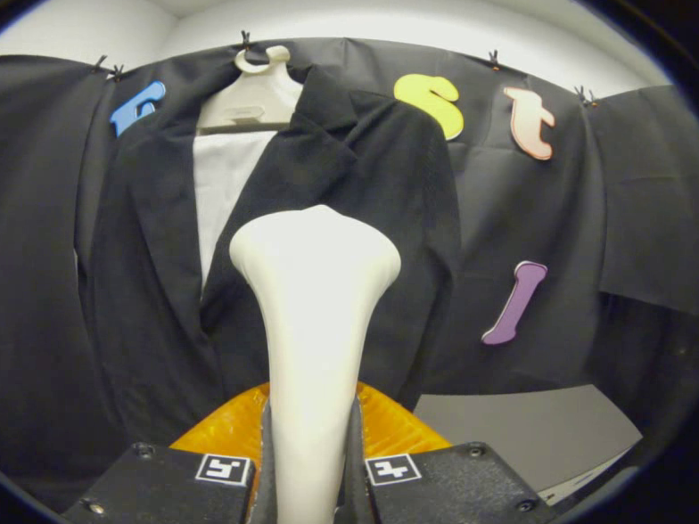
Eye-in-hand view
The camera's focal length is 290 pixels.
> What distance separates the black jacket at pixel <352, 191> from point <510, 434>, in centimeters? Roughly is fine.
48cm
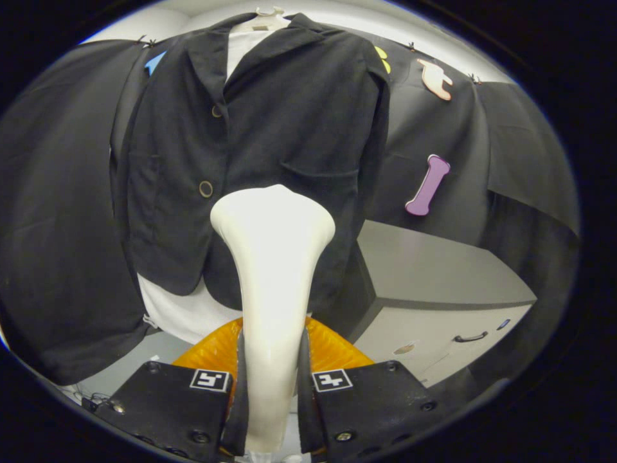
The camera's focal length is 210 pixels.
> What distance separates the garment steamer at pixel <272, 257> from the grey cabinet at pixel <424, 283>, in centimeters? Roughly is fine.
24cm
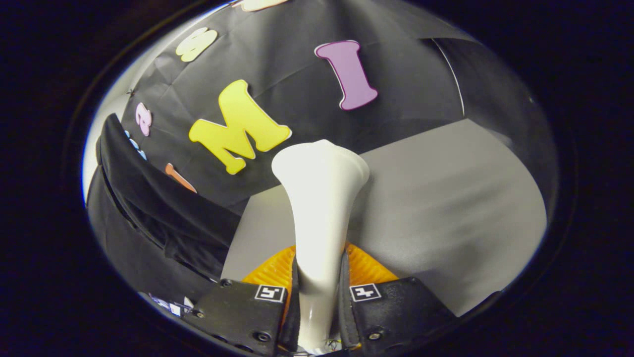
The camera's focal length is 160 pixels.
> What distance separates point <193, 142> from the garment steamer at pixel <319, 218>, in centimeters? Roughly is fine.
65cm
